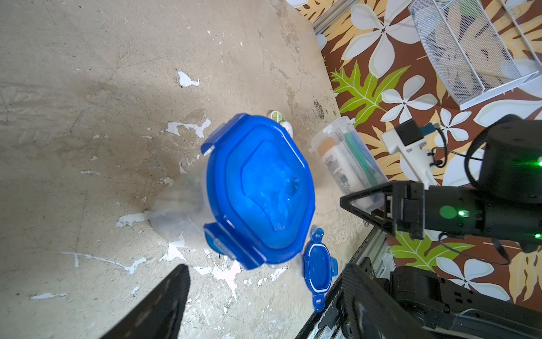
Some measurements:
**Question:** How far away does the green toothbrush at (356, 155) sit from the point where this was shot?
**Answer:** About 0.300 metres

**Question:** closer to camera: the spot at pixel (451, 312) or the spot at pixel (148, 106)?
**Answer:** The spot at pixel (148, 106)

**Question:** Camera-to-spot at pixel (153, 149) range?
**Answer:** About 0.210 metres

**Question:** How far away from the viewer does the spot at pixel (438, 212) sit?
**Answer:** About 0.238 metres

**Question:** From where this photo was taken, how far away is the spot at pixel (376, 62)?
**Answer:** About 0.636 metres

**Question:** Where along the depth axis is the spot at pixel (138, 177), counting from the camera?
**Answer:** About 0.194 metres

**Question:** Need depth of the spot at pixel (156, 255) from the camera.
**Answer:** About 0.189 metres

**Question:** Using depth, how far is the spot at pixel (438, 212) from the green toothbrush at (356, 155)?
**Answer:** About 0.120 metres

